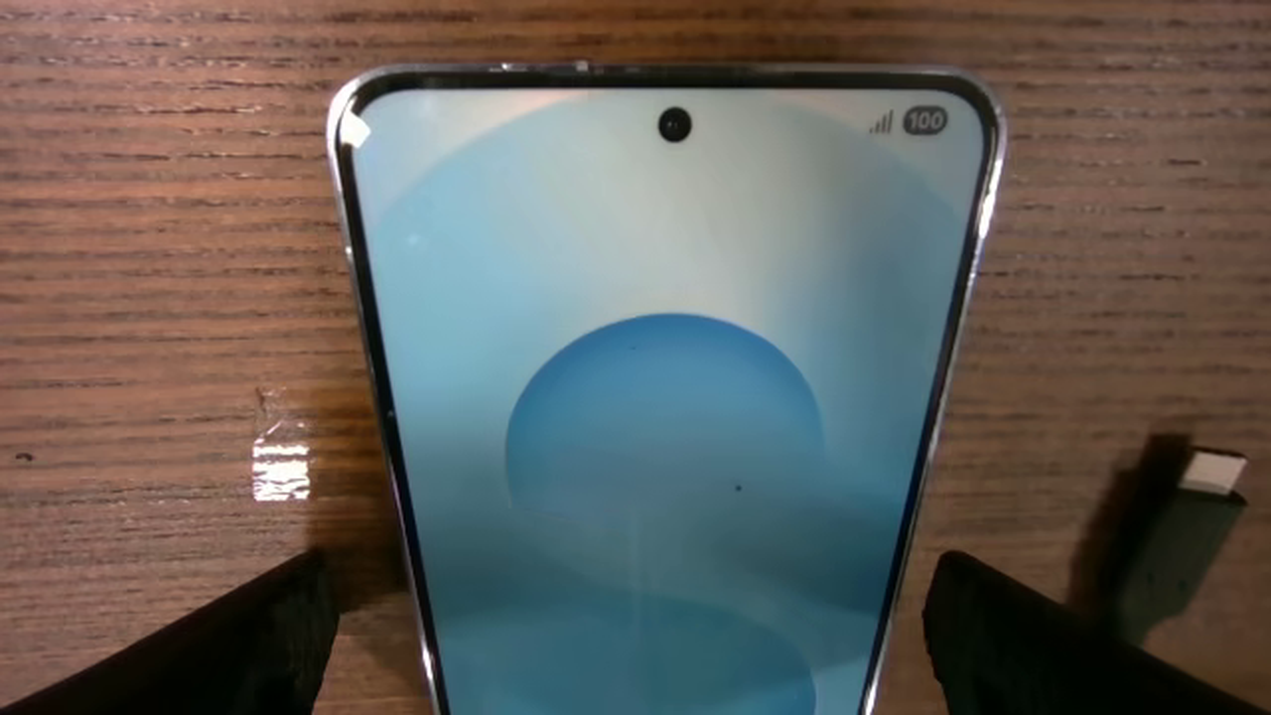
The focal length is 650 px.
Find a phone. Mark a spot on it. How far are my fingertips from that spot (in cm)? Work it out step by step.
Where the fingertips would meet: at (630, 587), depth ≈ 9.5 cm
Phone: at (664, 245), depth ≈ 7.2 cm
Forward = object depth - fingertip depth = 7.2 - 9.5 = -2.3 cm
Right of the fingertips ≈ 0.4 cm
Down from the fingertips ≈ -4.6 cm
Straight-line distance = √(forward² + right² + down²) = √((-2.3)² + 0.4² + (-4.6)²) = 5.2 cm
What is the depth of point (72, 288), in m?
0.076
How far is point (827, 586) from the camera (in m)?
0.094
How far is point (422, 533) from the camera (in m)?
0.084
